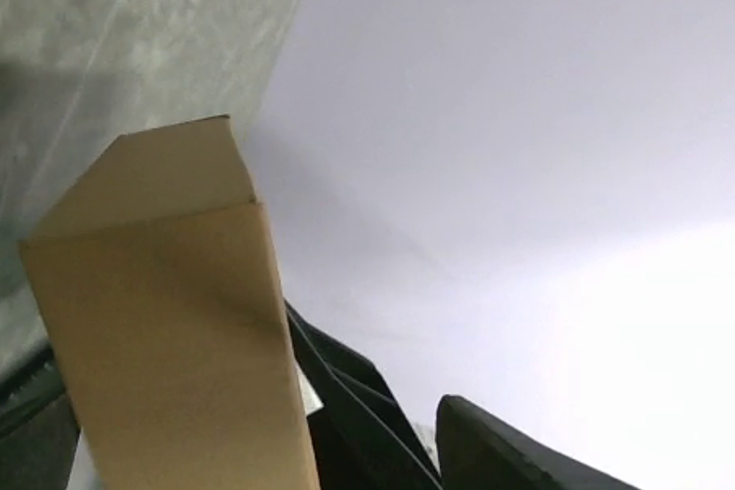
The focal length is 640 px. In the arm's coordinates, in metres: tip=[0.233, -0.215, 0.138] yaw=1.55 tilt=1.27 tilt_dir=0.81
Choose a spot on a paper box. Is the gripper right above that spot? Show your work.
Paper box: at (150, 265)
Spot straight below the gripper: (254, 402)
Offset right in the picture ≈ 0.021 m, after correcting for the viewing angle (in raw pixels, the point is left of the landing spot)
Offset up in the picture ≈ 0.017 m
Picture right, in the arm's axes = (cos(yaw), sin(yaw)) = (cos(1.55), sin(1.55)) = (0.021, 1.000)
Picture up, in the arm's axes = (-sin(yaw), cos(yaw)) = (-1.000, 0.021)
Move = offset right · picture right + offset up · picture up = 0.021 · (0.021, 1.000) + 0.017 · (-1.000, 0.021) = (-0.017, 0.021) m
New position = tip + move = (0.233, -0.215) + (-0.017, 0.021) = (0.216, -0.194) m
Length of the move = √((-0.017)² + 0.021²) = 0.027 m
Lined up (within 0.02 m)? 0.027 ≥ 0.02, so no
